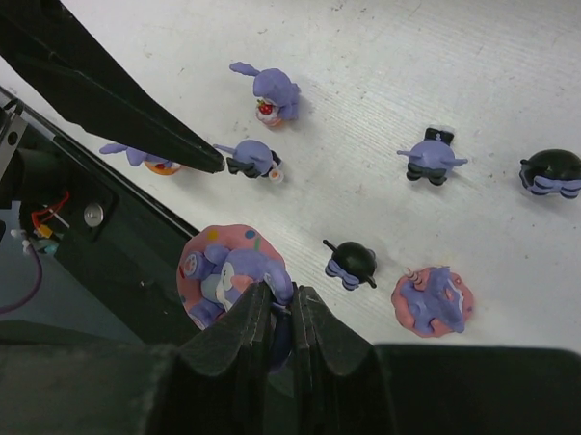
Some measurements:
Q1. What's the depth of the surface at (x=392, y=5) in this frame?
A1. I'd estimate 14 in.

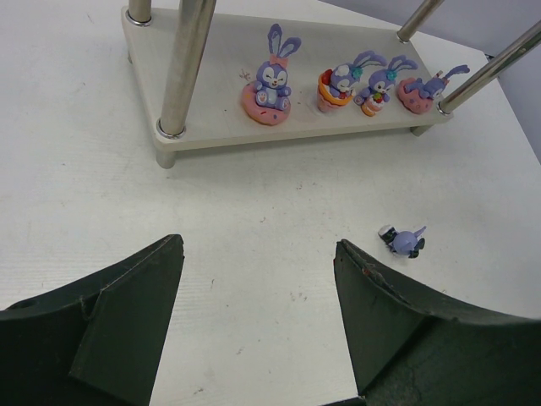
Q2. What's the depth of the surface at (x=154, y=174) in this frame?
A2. I'd estimate 15 in.

